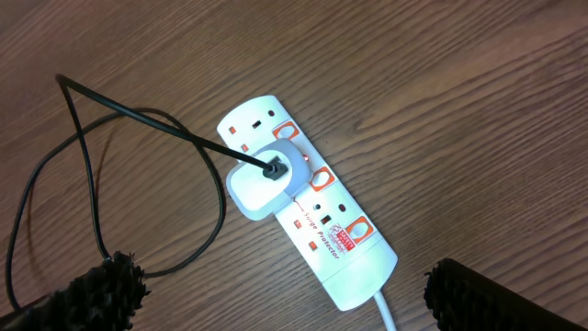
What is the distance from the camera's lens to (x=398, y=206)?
270 millimetres

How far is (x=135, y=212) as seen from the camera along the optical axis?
32.4cm

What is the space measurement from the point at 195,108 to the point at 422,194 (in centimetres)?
24.8

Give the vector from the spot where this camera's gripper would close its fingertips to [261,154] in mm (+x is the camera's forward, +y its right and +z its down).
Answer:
(147, -24, -42)

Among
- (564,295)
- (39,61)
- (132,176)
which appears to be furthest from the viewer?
(39,61)

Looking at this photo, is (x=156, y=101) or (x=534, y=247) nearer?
(x=534, y=247)

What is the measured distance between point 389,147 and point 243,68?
173 mm

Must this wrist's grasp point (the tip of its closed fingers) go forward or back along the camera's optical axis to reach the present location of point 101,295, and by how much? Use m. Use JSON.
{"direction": "back", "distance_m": 0.021}

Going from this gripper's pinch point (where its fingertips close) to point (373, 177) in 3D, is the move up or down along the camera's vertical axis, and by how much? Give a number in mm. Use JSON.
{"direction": "up", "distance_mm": 22}

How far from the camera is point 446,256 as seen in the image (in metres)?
0.256

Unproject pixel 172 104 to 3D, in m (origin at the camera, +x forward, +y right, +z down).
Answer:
(0.334, -0.134, -0.067)

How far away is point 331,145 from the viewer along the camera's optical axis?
291 millimetres

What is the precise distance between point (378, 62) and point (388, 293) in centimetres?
21.7

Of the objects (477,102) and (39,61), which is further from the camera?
(39,61)

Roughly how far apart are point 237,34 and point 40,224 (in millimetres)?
320

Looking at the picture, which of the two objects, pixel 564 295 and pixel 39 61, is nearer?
pixel 564 295

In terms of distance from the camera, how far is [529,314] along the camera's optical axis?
2.41 inches

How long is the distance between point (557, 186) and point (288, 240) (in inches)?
9.22

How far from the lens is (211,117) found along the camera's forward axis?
322 mm

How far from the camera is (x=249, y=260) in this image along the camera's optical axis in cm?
29.1

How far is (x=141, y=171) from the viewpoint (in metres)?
0.330

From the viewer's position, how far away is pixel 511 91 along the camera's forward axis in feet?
0.868

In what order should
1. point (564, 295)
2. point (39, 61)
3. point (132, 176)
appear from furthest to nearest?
point (39, 61) > point (132, 176) > point (564, 295)

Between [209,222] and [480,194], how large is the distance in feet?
0.835

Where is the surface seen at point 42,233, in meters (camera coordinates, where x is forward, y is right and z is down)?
(0.345, -0.291, 0.082)

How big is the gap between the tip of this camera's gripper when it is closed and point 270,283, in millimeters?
205

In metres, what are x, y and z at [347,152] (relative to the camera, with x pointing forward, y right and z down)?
(0.287, 0.054, -0.011)
